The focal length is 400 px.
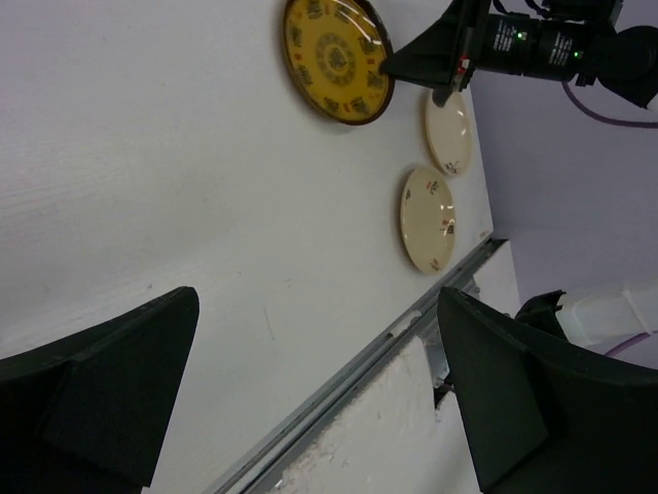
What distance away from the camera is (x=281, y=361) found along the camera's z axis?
1.183 feet

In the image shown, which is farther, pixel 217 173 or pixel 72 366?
pixel 217 173

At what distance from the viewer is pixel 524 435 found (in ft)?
0.28

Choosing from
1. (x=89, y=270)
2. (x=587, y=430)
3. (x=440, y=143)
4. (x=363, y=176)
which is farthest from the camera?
(x=440, y=143)

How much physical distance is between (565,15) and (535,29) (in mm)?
29

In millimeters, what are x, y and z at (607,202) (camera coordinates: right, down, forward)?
(464, -85, 670)

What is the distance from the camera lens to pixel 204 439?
0.30 meters

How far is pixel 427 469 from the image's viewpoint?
552 mm

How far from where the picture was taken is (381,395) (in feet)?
1.54

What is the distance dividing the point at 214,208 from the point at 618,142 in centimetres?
64.8

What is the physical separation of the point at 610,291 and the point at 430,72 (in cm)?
32.5

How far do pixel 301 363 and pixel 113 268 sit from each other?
0.631 ft

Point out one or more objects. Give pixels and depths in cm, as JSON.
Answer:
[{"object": "bin", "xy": [601, 315], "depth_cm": 46.2}, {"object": "rail", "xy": [349, 386], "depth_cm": 43.4}, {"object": "patterned plate", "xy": [337, 60], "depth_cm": 41.5}]

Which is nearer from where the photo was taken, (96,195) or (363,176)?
(96,195)

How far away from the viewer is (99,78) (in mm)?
249

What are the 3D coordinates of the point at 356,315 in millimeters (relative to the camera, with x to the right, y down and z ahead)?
(27, 69, 443)

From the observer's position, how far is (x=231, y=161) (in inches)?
12.72

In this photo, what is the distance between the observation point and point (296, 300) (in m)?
0.38
